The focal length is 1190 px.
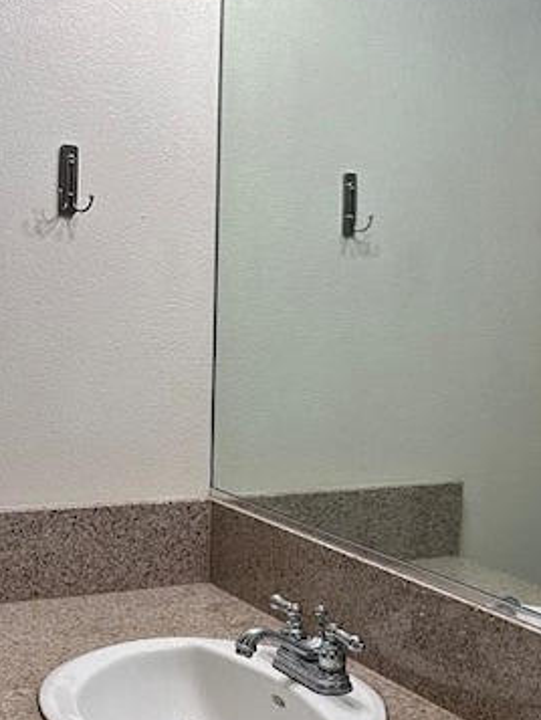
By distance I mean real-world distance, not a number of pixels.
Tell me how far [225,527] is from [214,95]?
2.42 ft

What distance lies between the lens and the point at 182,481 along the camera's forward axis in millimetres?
2123

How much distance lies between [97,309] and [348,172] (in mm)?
471

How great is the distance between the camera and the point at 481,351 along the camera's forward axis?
166cm

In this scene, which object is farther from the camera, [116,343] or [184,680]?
[116,343]

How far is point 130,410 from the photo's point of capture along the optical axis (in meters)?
2.06

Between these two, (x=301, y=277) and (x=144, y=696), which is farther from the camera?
(x=301, y=277)

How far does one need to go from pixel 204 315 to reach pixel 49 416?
1.09ft

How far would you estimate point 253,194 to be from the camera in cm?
207

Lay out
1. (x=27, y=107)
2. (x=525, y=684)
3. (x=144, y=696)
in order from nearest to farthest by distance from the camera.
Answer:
(x=525, y=684) < (x=144, y=696) < (x=27, y=107)

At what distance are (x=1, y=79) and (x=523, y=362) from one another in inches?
36.5

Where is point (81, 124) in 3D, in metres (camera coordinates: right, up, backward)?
(-0.30, 0.37, -1.99)

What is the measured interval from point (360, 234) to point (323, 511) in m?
0.43

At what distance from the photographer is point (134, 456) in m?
2.07

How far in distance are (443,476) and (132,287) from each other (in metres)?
0.67

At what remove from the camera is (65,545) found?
2.00 m

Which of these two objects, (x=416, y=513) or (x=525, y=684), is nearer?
(x=525, y=684)

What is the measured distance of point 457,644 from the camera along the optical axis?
1.49 m

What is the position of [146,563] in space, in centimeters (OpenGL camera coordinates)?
(-22, -36, -207)

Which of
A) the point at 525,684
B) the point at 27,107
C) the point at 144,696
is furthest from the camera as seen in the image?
the point at 27,107

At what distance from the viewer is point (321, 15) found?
1958 millimetres

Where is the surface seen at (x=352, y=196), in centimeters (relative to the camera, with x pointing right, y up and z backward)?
(13, 25, -191)

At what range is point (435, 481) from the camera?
66.8 inches
